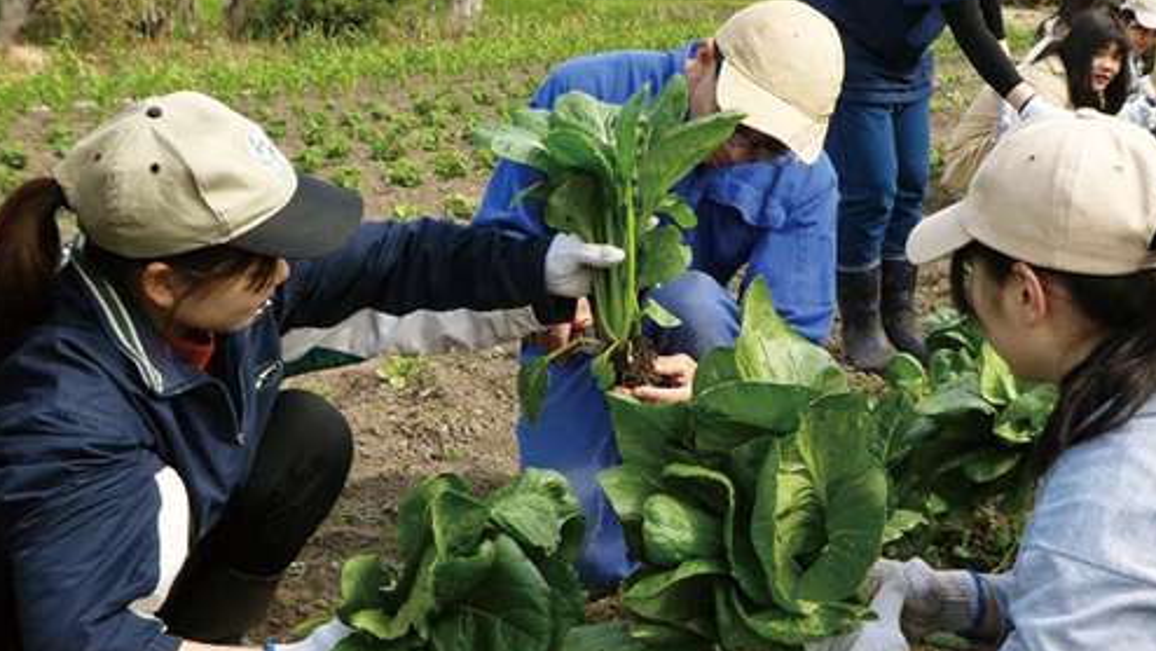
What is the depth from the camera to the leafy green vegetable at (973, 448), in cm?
215.4
